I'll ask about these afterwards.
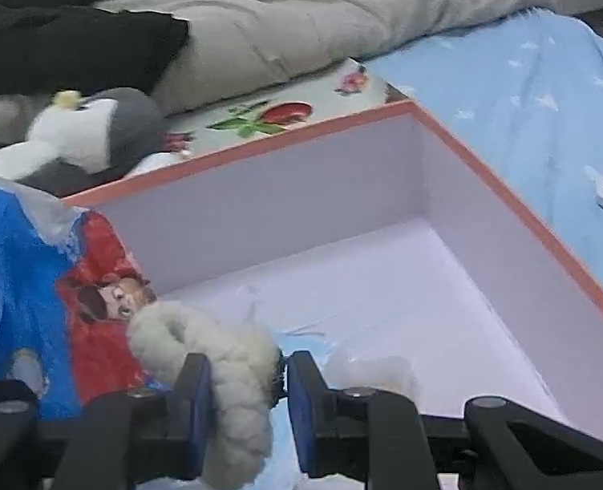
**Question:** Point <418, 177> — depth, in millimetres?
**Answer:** Depth: 499 mm.

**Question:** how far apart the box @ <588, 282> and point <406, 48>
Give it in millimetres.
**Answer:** 606 mm or so.

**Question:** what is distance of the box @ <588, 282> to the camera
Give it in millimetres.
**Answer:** Looks like 284 mm.

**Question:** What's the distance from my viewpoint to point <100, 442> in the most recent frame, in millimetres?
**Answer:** The depth is 85 mm.

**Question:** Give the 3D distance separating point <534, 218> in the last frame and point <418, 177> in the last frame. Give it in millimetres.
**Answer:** That's roughly 183 mm.

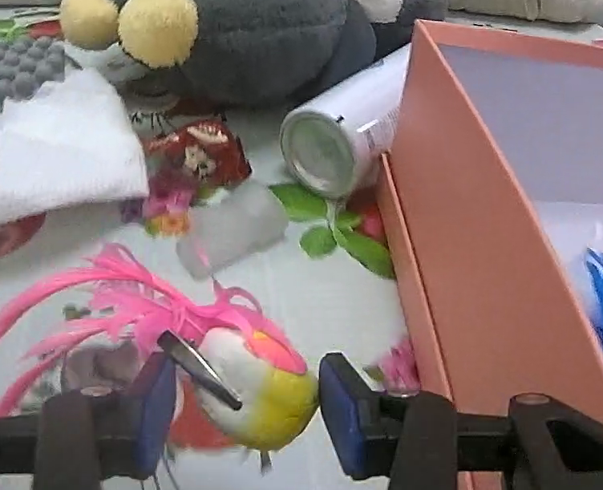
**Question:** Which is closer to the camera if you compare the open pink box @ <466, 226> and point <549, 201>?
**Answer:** The open pink box @ <466, 226>, by the look of it.

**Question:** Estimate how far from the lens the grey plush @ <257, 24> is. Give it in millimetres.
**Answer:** It's roughly 340 mm from the lens.

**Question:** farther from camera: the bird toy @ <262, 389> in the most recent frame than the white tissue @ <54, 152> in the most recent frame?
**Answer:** no

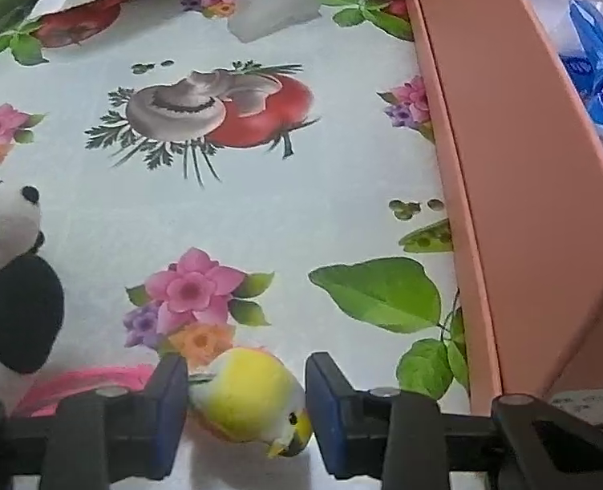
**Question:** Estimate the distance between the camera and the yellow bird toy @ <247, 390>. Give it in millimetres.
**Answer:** I'd estimate 150 mm.

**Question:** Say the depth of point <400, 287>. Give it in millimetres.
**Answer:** 241 mm from the camera.

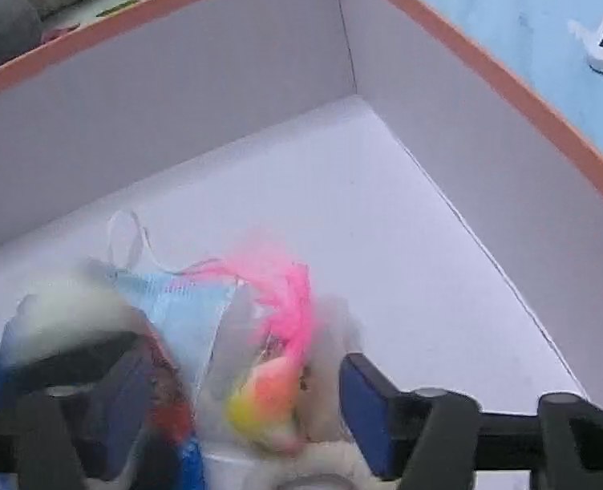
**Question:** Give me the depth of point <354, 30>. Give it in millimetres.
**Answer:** The depth is 336 mm.

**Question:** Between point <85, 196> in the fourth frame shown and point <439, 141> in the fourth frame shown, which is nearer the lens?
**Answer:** Point <439, 141> in the fourth frame shown, by the look of it.

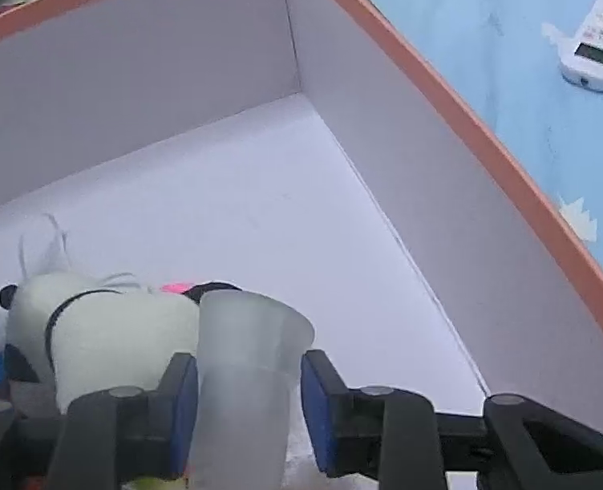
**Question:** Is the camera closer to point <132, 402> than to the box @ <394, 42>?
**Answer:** yes

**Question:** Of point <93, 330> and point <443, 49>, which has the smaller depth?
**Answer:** Point <93, 330>, by the look of it.

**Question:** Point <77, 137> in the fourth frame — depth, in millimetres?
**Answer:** Close to 342 mm.

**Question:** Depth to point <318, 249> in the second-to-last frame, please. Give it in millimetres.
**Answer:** Approximately 321 mm.

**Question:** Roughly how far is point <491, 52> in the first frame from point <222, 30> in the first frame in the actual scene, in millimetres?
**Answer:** Looks like 371 mm.

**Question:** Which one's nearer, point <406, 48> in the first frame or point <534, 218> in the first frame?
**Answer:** Point <534, 218> in the first frame is nearer.

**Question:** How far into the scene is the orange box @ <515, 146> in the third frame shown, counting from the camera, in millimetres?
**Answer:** About 170 mm.

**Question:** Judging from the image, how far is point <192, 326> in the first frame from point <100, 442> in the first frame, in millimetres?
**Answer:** Straight line: 77 mm.

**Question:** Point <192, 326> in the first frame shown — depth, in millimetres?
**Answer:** That's 162 mm.

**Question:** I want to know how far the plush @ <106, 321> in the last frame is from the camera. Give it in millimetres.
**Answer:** The camera is 185 mm from the plush @ <106, 321> in the last frame.

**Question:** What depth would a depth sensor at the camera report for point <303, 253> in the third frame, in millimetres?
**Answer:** Somewhere near 252 mm.

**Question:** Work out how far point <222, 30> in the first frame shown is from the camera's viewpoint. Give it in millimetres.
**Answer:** Its depth is about 747 mm.

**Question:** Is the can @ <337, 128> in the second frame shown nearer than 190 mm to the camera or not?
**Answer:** no

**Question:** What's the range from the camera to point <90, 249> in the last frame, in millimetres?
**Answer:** Maybe 309 mm.

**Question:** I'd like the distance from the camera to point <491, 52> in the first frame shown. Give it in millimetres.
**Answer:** 775 mm, roughly.

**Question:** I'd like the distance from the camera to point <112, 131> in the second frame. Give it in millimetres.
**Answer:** That's 341 mm.

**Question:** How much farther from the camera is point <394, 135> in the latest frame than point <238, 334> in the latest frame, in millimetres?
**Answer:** Estimated 87 mm.

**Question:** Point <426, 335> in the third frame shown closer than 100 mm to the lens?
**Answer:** no

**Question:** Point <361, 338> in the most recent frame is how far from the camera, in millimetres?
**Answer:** About 259 mm from the camera.

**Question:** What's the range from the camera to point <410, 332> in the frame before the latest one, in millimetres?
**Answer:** The depth is 279 mm.

